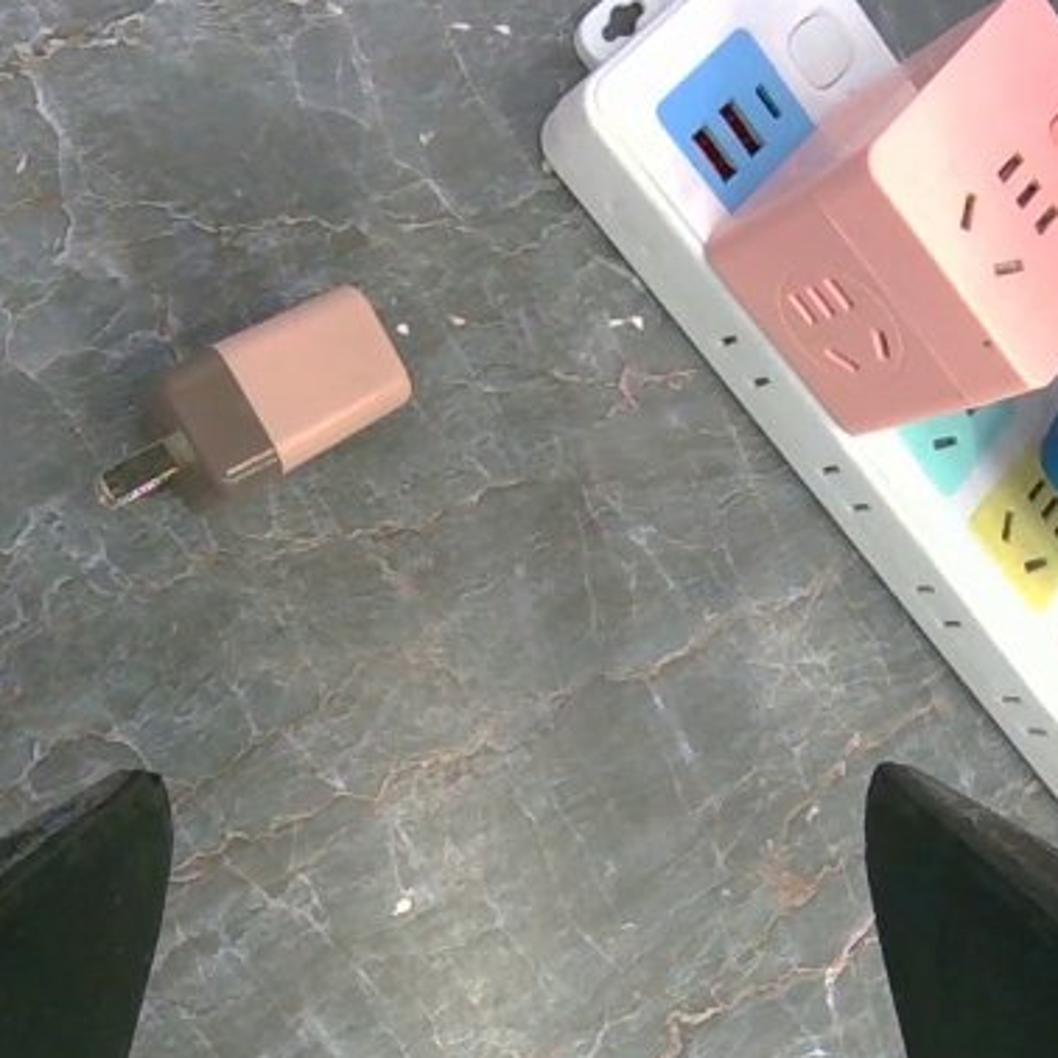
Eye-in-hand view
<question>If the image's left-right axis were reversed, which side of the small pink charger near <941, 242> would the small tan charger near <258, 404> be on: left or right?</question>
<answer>Right.</answer>
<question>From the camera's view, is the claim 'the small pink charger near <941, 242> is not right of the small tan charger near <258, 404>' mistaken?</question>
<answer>Yes.</answer>
